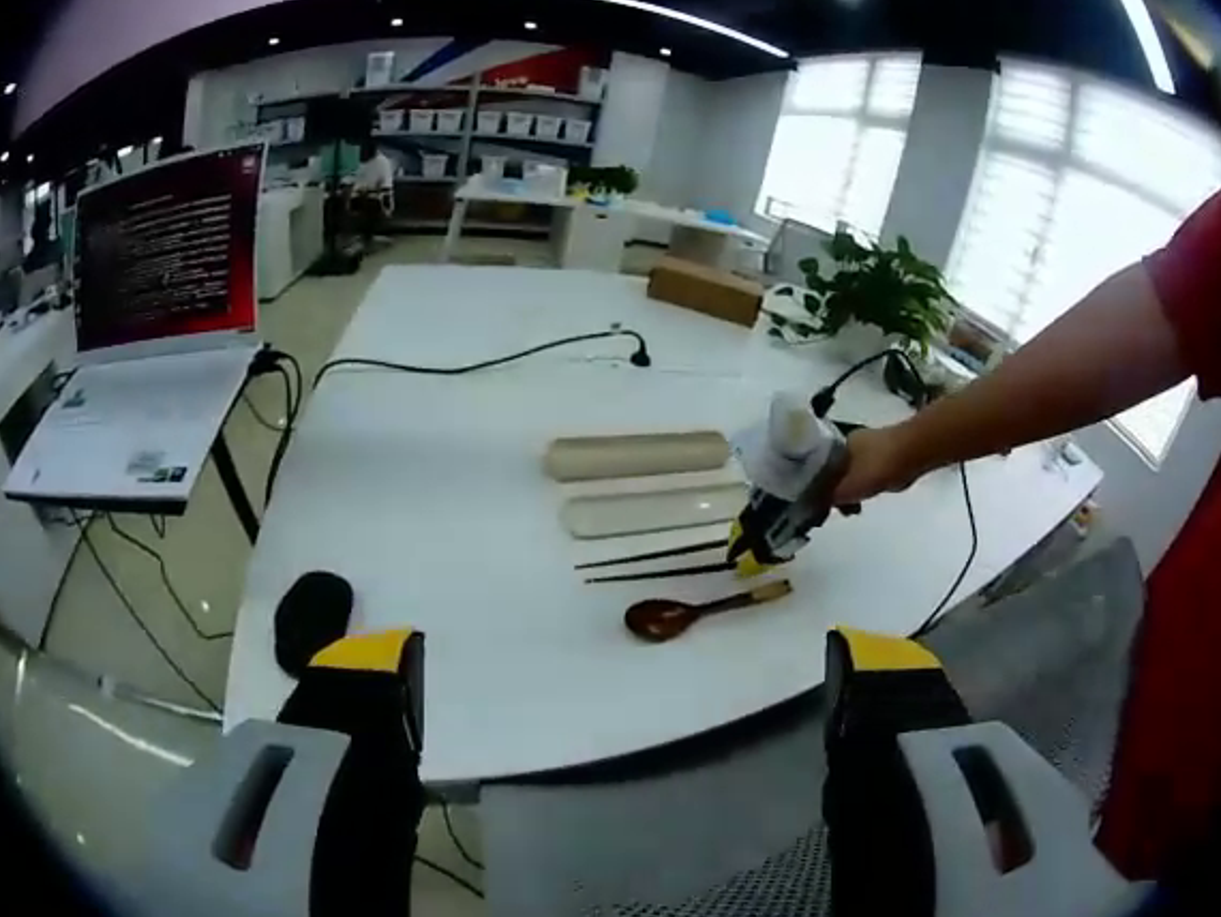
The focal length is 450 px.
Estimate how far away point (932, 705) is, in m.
0.07
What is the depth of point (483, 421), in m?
0.57
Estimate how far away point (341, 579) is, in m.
0.31
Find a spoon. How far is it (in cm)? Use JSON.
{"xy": [656, 618], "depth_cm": 36.0}
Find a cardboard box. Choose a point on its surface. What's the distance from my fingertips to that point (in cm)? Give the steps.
Where the fingertips would meet: pixel (635, 605), depth ~ 12.4 cm
Cardboard box: pixel (695, 286), depth ~ 113.4 cm
Forward = object depth - fingertip depth = 113.4 - 12.4 = 101.0 cm
Right of the fingertips ~ 13.4 cm
Down from the fingertips ~ -42.5 cm
Total distance = sqrt(forward**2 + right**2 + down**2) = sqrt(101.0**2 + 13.4**2 + (-42.5)**2) = 110.4 cm
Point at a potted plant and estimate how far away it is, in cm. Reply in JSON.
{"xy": [881, 296], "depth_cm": 100.2}
